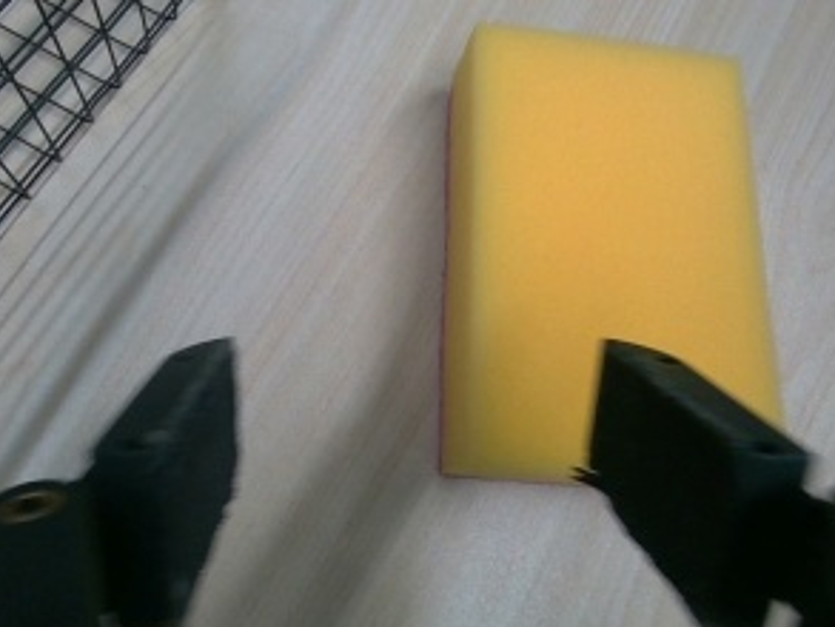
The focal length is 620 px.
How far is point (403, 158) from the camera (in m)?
0.17
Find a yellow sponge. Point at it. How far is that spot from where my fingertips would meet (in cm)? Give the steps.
Where the fingertips would meet: at (414, 383), depth: about 11.4 cm
Yellow sponge: at (602, 246), depth: about 13.8 cm
Ahead = object depth - fingertip depth = 13.8 - 11.4 = 2.4 cm
Right of the fingertips: about 4.4 cm
Down from the fingertips: about -2.9 cm
Total distance = sqrt(ahead^2 + right^2 + down^2) = sqrt(2.4^2 + 4.4^2 + (-2.9)^2) = 5.8 cm
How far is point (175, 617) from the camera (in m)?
0.07
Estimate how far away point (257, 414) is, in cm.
15.0
